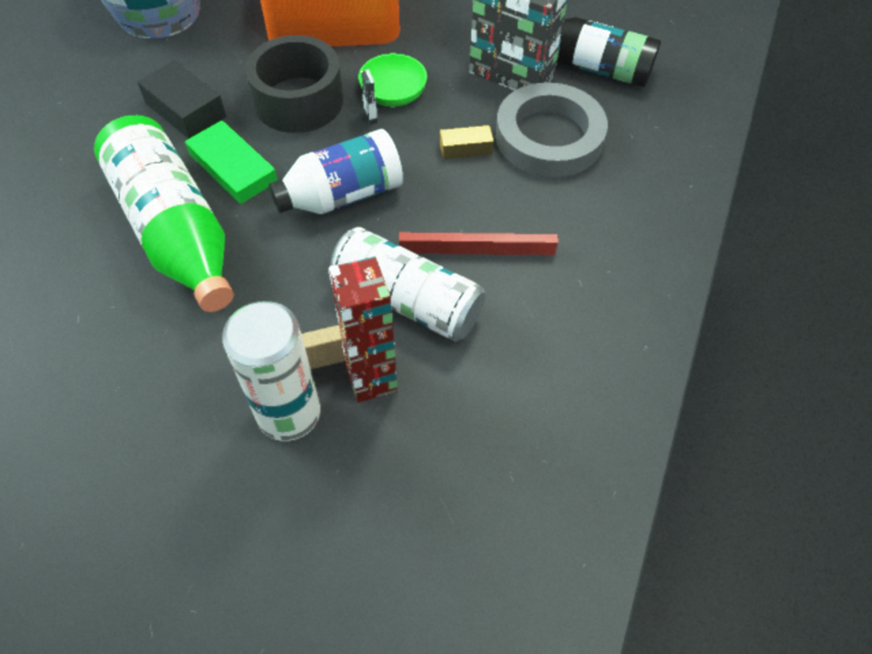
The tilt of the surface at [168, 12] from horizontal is 76°.
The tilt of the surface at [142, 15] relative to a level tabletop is 76°.
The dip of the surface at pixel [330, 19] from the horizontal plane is 90°.
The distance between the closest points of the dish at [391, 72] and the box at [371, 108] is 0.5 centimeters.
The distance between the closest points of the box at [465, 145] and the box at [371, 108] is 7.4 centimeters.
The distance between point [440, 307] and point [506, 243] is 11.4 centimeters.
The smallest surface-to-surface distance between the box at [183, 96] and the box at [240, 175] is 1.7 centimeters.
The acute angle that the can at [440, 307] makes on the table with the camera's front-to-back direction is 60°.
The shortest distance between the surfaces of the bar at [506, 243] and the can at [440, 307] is 1.6 centimeters.
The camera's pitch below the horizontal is 58°.
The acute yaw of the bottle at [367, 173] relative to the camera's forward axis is 63°.
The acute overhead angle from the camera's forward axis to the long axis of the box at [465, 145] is 81°.
